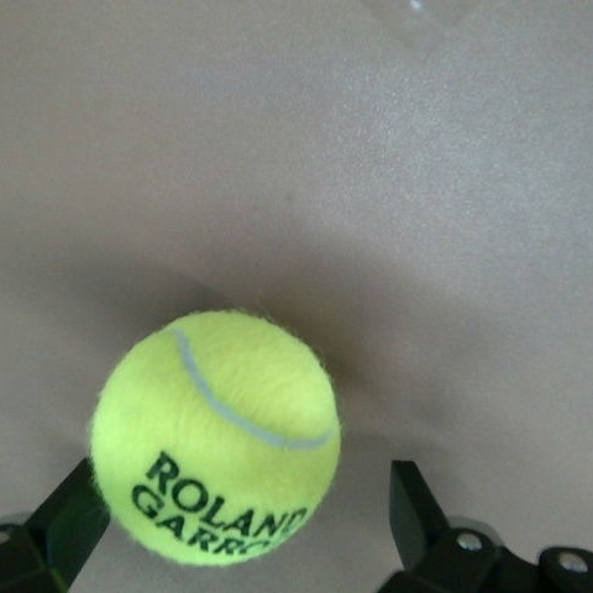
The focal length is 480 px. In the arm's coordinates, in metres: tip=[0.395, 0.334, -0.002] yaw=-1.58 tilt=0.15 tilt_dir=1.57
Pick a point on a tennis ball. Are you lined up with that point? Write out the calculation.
Tennis ball: at (215, 429)
Spot straight below the gripper: (254, 472)
Gap right in the picture ≈ 0.003 m
Gap up in the picture ≈ 0.037 m
Picture right, in the arm's axes = (cos(yaw), sin(yaw)) = (cos(-1.58), sin(-1.58)) = (-0.009, -1.000)
Picture up, in the arm's axes = (-sin(yaw), cos(yaw)) = (1.000, -0.009)
Move = gap right × picture right + gap up × picture up = 0.003 × (-0.009, -1.000) + 0.037 × (1.000, -0.009) = (0.037, -0.003) m
Target = tip + move = (0.395, 0.334) + (0.037, -0.003) = (0.432, 0.331) m
Length of the move = √(0.037² + (-0.003)²) = 0.037 m
Lined up (within 0.02 m)? 0.037 ≥ 0.02, so no
